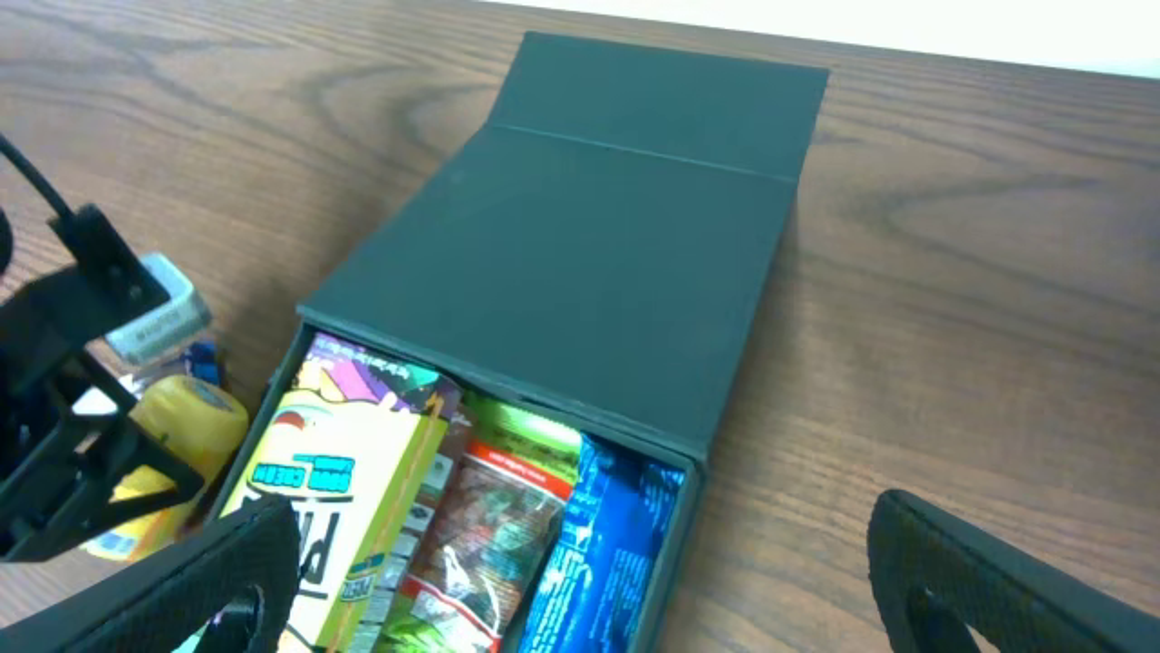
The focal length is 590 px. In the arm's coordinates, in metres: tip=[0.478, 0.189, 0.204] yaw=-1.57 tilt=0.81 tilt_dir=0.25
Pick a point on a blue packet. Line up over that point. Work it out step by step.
Blue packet: pixel (618, 510)
Where the gripper would land: (664, 538)
Error right in the picture ≈ -0.024 m
Error up in the picture ≈ 0.011 m
Picture right, in the arm's axes = (cos(yaw), sin(yaw)) = (cos(-1.57), sin(-1.57)) = (0.001, -1.000)
Picture up, in the arm's axes = (-sin(yaw), cos(yaw)) = (1.000, 0.001)
Move = error right × picture right + error up × picture up = -0.024 × (0.001, -1.000) + 0.011 × (1.000, 0.001) = (0.011, 0.024) m
Target = tip + move = (0.478, 0.189) + (0.011, 0.024) = (0.489, 0.213) m
Length of the move = √(0.011² + 0.024²) = 0.026 m
Lined up to begin with (within 0.02 m)? 0.026 ≥ 0.02, so no
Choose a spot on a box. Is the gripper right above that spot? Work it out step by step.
Box: pixel (599, 218)
Where the gripper would land: (664, 538)
Error right in the picture ≈ -0.033 m
Error up in the picture ≈ 0.160 m
Picture right, in the arm's axes = (cos(yaw), sin(yaw)) = (cos(-1.57), sin(-1.57)) = (0.001, -1.000)
Picture up, in the arm's axes = (-sin(yaw), cos(yaw)) = (1.000, 0.001)
Move = error right × picture right + error up × picture up = -0.033 × (0.001, -1.000) + 0.160 × (1.000, 0.001) = (0.160, 0.033) m
Target = tip + move = (0.478, 0.189) + (0.160, 0.033) = (0.638, 0.222) m
Length of the move = √(0.160² + 0.033²) = 0.163 m
Lined up (within 0.02 m)? 0.163 ≥ 0.02, so no
